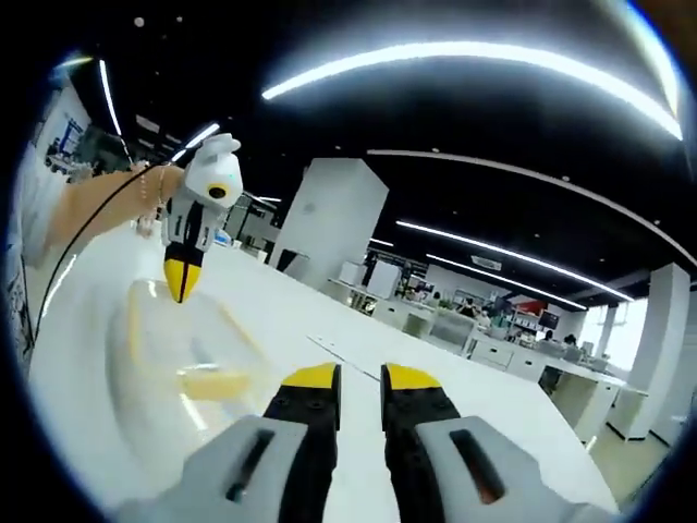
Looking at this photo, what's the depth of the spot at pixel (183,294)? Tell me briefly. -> Looks like 0.21 m.
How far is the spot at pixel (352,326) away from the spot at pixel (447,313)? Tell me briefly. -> Estimated: 1.50 m.
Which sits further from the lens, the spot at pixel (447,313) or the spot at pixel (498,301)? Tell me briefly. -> The spot at pixel (498,301) is more distant.
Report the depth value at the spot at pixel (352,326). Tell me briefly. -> That's 0.81 m.
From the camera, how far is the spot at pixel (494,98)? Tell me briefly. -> The spot at pixel (494,98) sits about 1.34 m away.
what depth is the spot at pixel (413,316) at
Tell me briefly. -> The spot at pixel (413,316) sits about 2.42 m away.
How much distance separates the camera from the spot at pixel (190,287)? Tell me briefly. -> 0.22 m from the camera.
